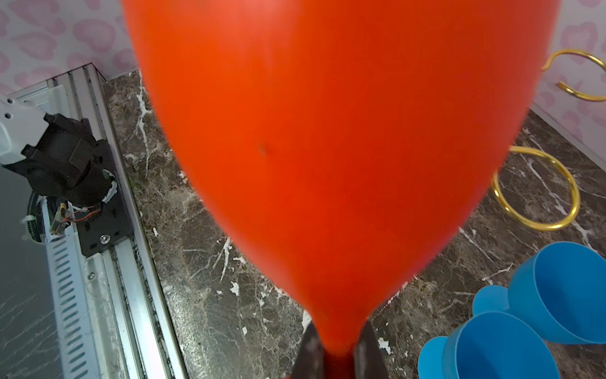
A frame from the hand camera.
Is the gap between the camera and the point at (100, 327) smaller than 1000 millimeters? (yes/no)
yes
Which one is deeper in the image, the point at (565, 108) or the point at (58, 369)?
the point at (565, 108)
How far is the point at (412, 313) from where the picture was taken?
429 millimeters
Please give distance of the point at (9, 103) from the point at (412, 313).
566 millimeters
